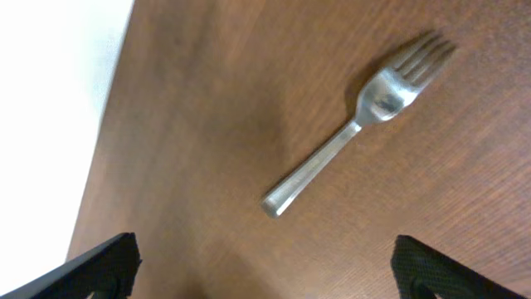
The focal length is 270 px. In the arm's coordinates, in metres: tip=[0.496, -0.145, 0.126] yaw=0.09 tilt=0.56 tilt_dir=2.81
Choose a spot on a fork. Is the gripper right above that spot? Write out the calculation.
Fork: at (401, 80)
Going straight down, the gripper lands at: (348, 163)
Error right in the picture ≈ 0.031 m
Error up in the picture ≈ 0.061 m
Picture right, in the arm's axes = (cos(yaw), sin(yaw)) = (cos(0.09), sin(0.09)) = (0.996, 0.090)
Picture up, in the arm's axes = (-sin(yaw), cos(yaw)) = (-0.090, 0.996)
Move = error right × picture right + error up × picture up = 0.031 × (0.996, 0.090) + 0.061 × (-0.090, 0.996) = (0.025, 0.064) m
Goal = tip + move = (0.496, -0.145) + (0.025, 0.064) = (0.521, -0.081) m
Length of the move = √(0.025² + 0.064²) = 0.069 m
Lined up (within 0.02 m)? 0.069 ≥ 0.02, so no
